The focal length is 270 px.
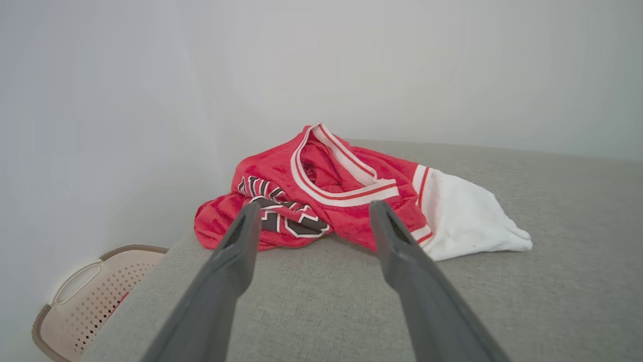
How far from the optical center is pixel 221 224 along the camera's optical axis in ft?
1.079

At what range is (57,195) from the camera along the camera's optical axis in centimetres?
53.1

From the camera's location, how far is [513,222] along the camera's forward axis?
0.906ft

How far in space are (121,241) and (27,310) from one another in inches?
8.26

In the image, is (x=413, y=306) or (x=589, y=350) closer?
(x=413, y=306)

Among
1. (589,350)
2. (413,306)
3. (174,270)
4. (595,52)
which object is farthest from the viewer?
(595,52)

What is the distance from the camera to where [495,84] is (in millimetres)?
503

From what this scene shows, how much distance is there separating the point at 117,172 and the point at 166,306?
51.7 cm

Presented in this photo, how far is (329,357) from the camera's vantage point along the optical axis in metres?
0.208

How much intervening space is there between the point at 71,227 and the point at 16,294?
0.148m

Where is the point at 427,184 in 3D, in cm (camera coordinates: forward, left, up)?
(31.6, -11.9, -0.3)

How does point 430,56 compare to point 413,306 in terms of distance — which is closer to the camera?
point 413,306

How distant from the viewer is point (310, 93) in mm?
644

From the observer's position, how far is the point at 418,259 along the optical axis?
0.076 meters

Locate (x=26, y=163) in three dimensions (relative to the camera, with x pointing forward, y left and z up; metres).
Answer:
(0.474, 0.541, 0.032)

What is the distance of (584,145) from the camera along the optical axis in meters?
0.501

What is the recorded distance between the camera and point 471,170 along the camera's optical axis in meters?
0.375

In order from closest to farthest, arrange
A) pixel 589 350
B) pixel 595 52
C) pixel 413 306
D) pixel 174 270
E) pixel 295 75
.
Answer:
1. pixel 413 306
2. pixel 589 350
3. pixel 174 270
4. pixel 595 52
5. pixel 295 75

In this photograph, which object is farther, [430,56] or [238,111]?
[238,111]

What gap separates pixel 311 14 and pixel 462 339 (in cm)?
61.4

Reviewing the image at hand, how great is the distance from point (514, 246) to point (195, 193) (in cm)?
82.8

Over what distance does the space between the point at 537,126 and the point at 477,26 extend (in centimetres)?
22.1

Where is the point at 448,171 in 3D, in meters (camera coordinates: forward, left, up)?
(0.377, -0.172, 0.014)
